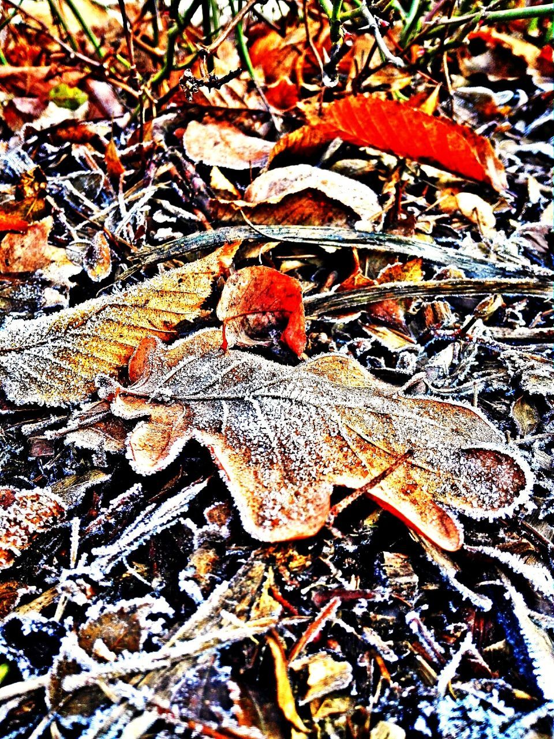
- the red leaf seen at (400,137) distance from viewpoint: 24 cm
